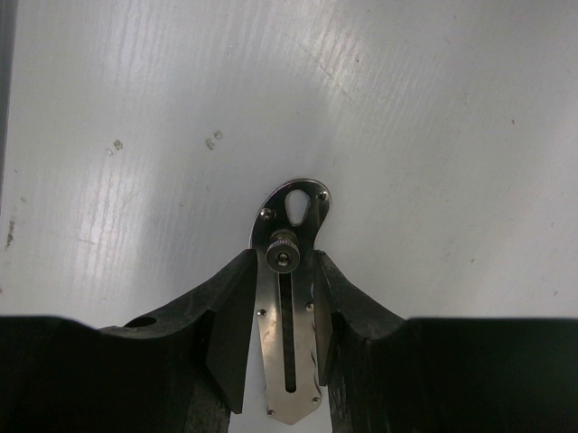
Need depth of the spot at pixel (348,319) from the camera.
Approximately 3.0 inches.

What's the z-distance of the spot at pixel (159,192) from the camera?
Approximately 6.1 inches.

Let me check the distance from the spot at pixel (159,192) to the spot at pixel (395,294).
Approximately 4.7 inches.

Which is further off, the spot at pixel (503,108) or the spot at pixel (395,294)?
The spot at pixel (395,294).

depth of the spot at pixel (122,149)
Approximately 5.9 inches.

